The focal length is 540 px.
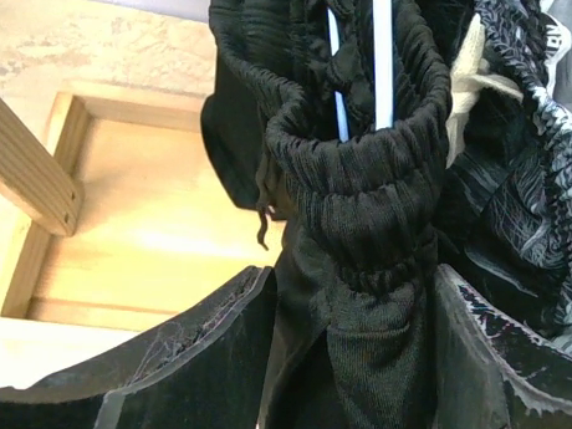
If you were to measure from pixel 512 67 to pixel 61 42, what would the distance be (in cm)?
57.6

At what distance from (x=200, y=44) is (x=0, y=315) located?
13.06 inches

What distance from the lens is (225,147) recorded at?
54.9cm

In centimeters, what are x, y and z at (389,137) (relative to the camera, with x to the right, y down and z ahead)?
(2.2, -1.6, 10.9)

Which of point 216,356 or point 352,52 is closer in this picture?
point 216,356

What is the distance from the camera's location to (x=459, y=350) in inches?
3.65

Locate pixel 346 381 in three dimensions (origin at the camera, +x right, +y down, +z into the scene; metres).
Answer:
(0.014, 0.037, 0.121)

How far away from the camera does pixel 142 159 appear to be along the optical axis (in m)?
0.565

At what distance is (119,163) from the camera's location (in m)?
0.564

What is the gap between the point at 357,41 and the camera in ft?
0.461

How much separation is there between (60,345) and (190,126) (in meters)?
0.232

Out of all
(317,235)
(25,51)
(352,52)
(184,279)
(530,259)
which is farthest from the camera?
(25,51)

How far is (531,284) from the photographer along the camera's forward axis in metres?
0.203

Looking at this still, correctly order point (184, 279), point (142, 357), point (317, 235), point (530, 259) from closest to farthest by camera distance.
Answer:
point (142, 357) < point (317, 235) < point (530, 259) < point (184, 279)

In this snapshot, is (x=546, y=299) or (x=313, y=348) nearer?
(x=313, y=348)

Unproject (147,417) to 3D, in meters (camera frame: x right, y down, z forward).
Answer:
(-0.017, 0.025, 0.070)

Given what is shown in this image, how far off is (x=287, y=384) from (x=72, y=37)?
1.905ft

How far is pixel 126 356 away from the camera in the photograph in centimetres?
8.9

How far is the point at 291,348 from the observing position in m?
0.135

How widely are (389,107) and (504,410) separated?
81 millimetres

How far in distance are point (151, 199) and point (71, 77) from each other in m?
0.166

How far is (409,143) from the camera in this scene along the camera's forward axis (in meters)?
0.109
